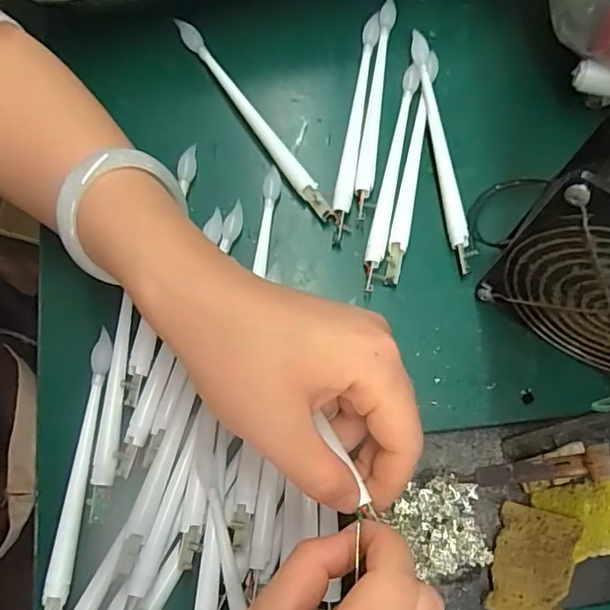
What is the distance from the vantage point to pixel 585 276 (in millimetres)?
246

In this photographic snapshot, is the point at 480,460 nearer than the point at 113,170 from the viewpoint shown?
No

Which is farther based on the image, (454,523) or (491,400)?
(491,400)

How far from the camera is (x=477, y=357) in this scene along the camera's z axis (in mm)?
309

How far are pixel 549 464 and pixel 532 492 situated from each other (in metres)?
0.10

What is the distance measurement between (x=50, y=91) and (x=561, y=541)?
327mm

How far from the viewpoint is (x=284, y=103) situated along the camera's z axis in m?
0.36

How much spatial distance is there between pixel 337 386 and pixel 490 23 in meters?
0.30

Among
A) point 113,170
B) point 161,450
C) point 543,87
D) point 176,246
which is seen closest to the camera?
point 176,246

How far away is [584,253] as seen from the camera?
235 mm

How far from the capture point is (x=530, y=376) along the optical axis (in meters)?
0.30

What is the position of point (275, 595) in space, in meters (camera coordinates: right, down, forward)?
(-0.011, 0.109, 0.183)

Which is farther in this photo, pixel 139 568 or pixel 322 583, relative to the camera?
pixel 139 568

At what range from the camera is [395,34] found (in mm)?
379

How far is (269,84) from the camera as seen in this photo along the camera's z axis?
36.7cm

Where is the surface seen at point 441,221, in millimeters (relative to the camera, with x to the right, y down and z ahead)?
(85, -48, 332)

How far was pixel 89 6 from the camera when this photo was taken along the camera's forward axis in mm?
370

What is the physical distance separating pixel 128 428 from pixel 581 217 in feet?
0.78

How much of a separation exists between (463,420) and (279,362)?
0.491 ft

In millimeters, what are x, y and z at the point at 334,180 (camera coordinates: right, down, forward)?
(19, -72, 342)

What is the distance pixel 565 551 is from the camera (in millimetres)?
246

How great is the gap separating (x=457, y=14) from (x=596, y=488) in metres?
0.32

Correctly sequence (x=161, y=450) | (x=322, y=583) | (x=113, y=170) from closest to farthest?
(x=322, y=583) < (x=113, y=170) < (x=161, y=450)
